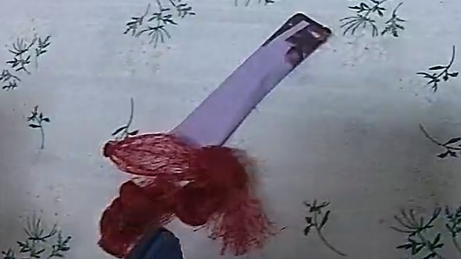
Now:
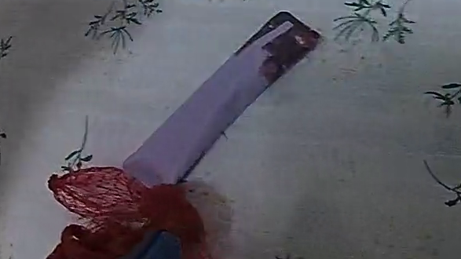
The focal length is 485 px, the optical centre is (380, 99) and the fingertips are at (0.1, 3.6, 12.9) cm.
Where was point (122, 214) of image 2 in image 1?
[170, 174]
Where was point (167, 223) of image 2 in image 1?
[209, 179]
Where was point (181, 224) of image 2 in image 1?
[223, 179]
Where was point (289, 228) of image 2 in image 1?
[313, 180]
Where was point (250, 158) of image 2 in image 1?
[278, 126]
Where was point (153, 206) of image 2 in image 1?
[198, 166]
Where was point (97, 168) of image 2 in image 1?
[148, 136]
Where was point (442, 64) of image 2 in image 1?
[428, 52]
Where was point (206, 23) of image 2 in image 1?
[234, 22]
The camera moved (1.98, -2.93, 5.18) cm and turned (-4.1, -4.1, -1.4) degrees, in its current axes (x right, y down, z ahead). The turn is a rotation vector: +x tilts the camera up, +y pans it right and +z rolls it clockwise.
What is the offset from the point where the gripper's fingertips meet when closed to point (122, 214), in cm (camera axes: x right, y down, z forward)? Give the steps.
In image 1: (170, 174)
Lens distortion: too large to triangulate
Estimated depth ≈ 16.7 cm
Right of the camera ≈ -10.1 cm
Down from the camera ≈ 4.5 cm
Offset = (right, down, depth) − fingertips = (-10.1, 4.5, 16.7) − (0.1, 3.6, 12.9) = (-10.2, 0.9, 3.8) cm
Would the fingertips close on that exact spot? no
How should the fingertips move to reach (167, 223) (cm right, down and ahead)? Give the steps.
In image 1: (209, 179)
Lens distortion: too large to triangulate
Estimated depth ≈ 16.3 cm
Right of the camera ≈ -7.9 cm
Down from the camera ≈ 4.6 cm
Offset = (right, down, depth) − fingertips = (-7.9, 4.6, 16.3) − (0.1, 3.6, 12.9) = (-8.0, 1.0, 3.4) cm
Would the fingertips close on that exact spot? no
